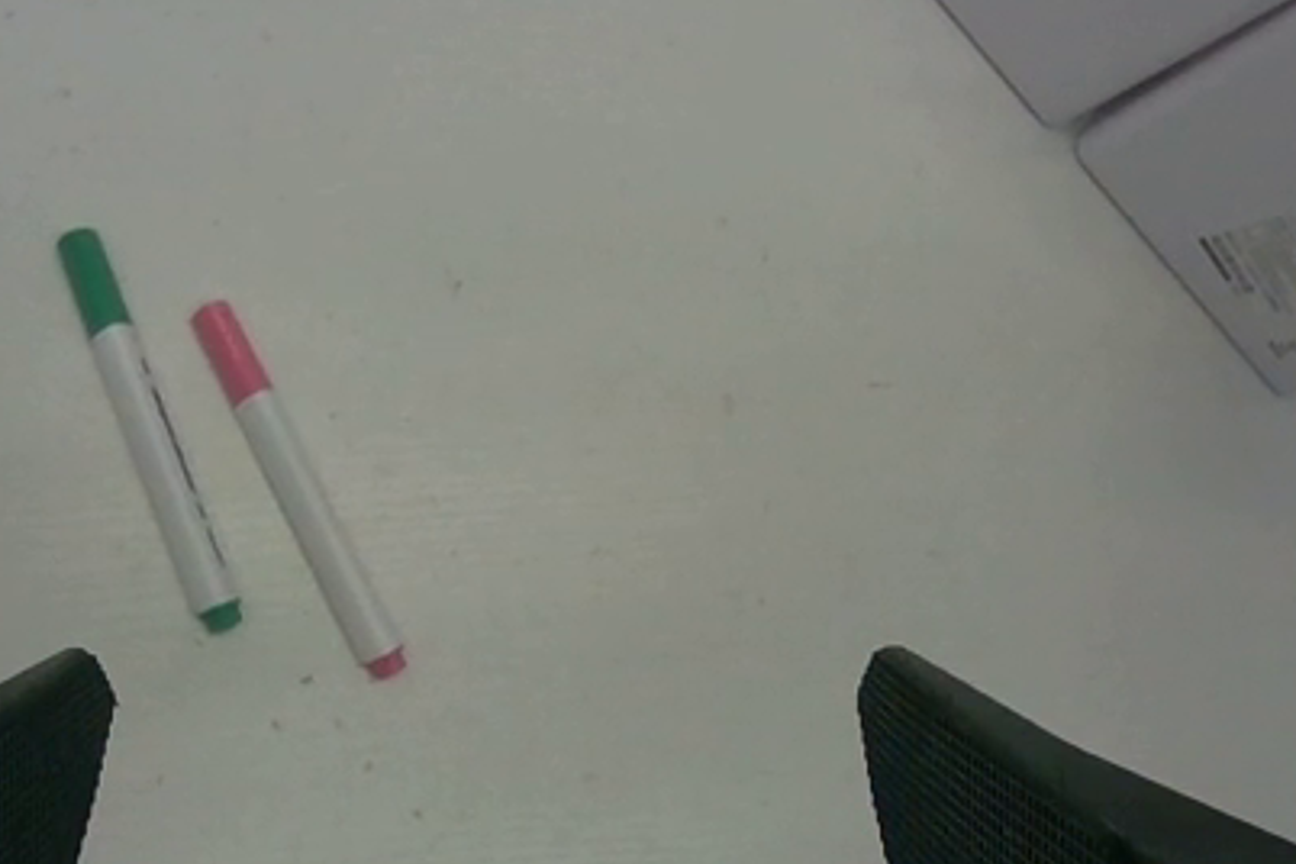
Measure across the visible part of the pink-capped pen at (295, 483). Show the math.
True span ≈ 12.3 cm
Opposite edges: (204, 304), (392, 675)
Span in pixels = √((392 − 204)² + (675 − 304)²) = 416 px
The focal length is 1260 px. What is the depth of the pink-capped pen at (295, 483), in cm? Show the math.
Depth = focal length × true span ÷ span in pixels = 1260 × 12.3 ÷ 416 = 37.3 cm
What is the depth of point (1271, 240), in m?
0.465
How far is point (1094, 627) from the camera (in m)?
0.471
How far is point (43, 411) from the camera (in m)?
0.359
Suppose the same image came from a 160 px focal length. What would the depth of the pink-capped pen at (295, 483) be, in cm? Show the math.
Depth = focal length × true span ÷ span in pixels = 160 × 12.3 ÷ 416 = 4.7 cm
